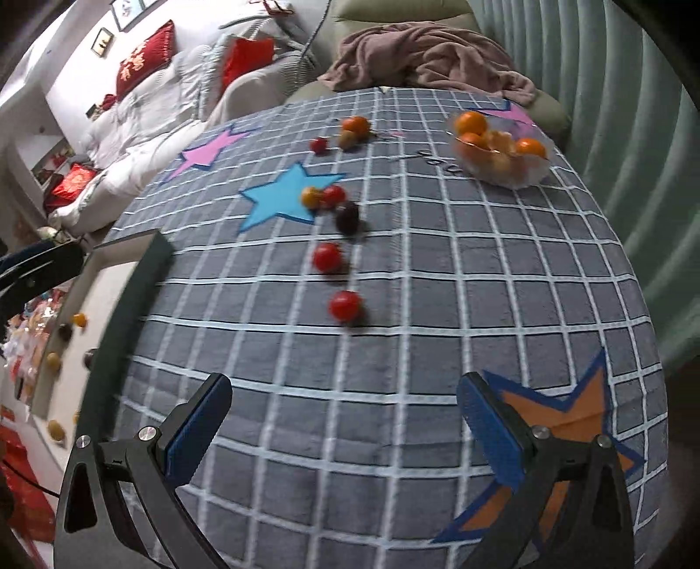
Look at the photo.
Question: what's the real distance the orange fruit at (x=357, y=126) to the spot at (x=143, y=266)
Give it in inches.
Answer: 11.9 inches or so.

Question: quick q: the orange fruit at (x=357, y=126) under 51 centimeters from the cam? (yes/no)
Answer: yes

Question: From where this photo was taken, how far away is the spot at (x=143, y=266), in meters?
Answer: 0.224 meters.

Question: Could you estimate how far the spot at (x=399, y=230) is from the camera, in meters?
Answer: 0.210 meters from the camera.

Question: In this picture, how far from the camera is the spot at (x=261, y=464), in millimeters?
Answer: Roughly 135 millimeters from the viewpoint.

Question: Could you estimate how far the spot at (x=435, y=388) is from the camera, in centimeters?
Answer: Estimated at 14.3 centimeters.

